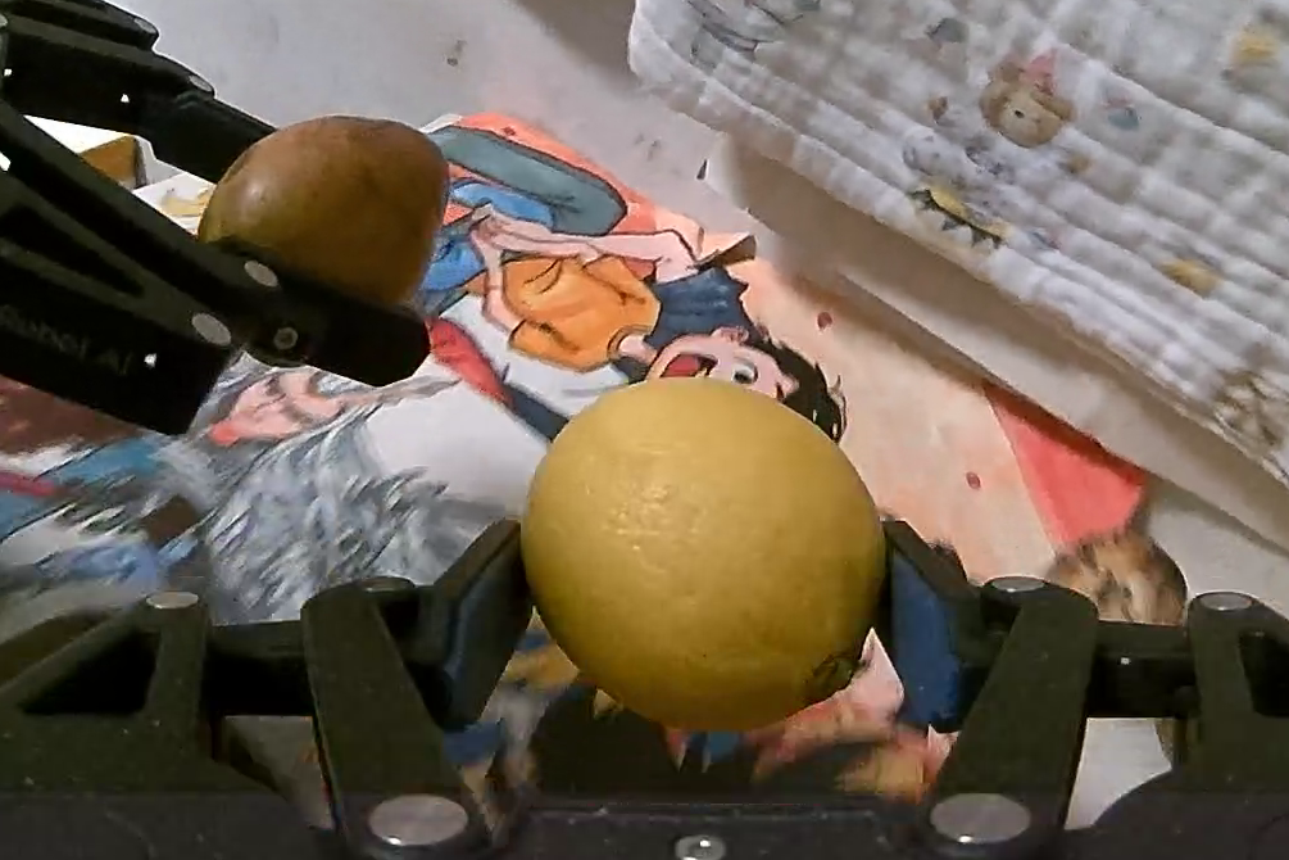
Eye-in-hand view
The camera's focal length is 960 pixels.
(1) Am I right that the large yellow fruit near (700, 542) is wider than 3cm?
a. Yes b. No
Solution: a
